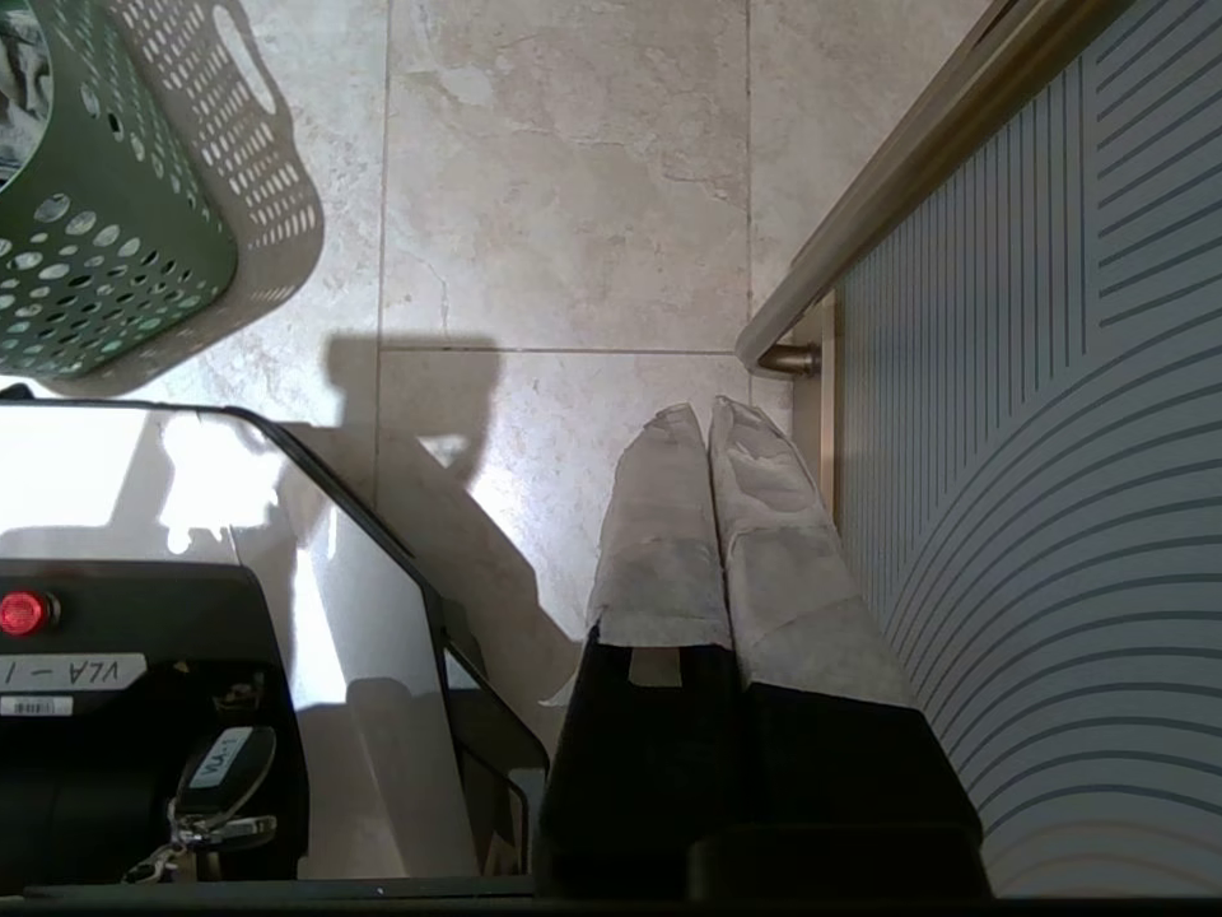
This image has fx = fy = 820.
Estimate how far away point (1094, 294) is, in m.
0.30
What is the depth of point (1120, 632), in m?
0.28
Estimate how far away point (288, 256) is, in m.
0.72
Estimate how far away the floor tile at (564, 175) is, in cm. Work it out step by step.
Real size ≈ 32.1 cm
Edges: (388, 175), (745, 175)
Size in pixels = 745 − 388 = 357 px
Distance = focal length × real size / size in pixels = 820 × 32.1 / 357 = 73.7 cm
